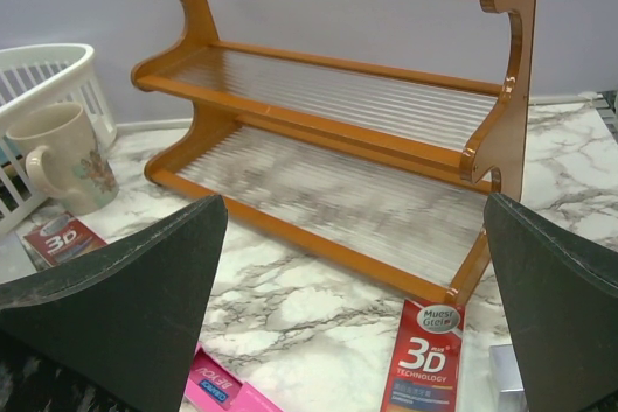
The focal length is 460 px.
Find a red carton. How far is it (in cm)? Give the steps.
Pixel: (423, 370)
Edges: (391, 360), (458, 367)
Span in the image = √((458 - 391)² + (367 - 360)²) = 67 px
True span ≈ 5.3 cm
Depth = focal length × true span / span in the image = 460 × 5.3 / 67 = 36.4 cm
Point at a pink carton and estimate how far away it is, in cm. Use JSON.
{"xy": [226, 399], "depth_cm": 37.0}
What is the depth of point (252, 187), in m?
0.65
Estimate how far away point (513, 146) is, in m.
0.45
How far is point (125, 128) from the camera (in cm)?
84.8
